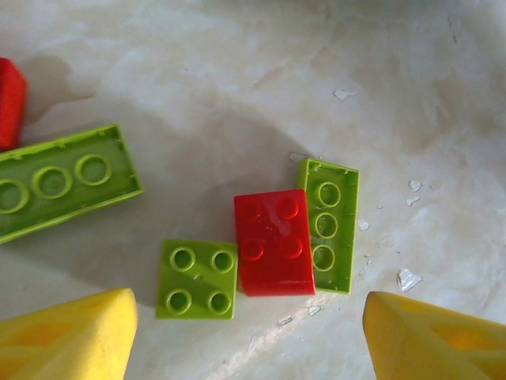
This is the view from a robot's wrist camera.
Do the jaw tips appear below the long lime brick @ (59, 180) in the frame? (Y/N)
Y

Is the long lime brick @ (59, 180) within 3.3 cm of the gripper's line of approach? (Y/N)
N

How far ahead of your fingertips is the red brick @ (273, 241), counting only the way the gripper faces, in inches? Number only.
1.6

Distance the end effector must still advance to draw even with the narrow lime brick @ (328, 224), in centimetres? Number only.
6.5

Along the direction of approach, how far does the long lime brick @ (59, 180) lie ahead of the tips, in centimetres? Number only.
4.3

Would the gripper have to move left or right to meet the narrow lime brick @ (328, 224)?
right

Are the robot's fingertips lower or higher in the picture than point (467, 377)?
higher

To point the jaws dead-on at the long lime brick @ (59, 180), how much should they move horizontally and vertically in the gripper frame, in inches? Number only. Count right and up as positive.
(-3.0, 0.9)

